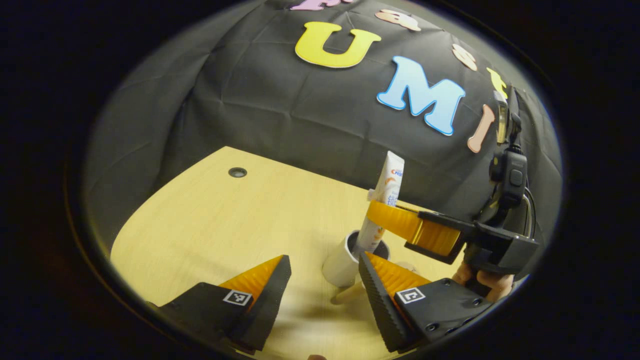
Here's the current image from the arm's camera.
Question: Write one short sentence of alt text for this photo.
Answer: A fisheye view of grippers at a wooden-topped table, with a white tube at a cup and colourful letters on a dark cloth behind.

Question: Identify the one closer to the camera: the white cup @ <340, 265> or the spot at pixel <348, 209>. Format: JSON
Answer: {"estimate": "white cup @ <340, 265>"}

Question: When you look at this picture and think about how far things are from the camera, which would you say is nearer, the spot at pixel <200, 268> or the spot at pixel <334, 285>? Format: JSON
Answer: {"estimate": "spot at pixel <200, 268>"}

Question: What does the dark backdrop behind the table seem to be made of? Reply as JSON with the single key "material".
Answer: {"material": "fabric"}

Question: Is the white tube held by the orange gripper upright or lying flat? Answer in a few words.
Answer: Roughly upright

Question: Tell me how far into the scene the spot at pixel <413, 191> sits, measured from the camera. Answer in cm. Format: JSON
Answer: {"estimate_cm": 68}

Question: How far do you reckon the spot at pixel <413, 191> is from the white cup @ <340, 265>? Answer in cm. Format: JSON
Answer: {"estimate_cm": 65}

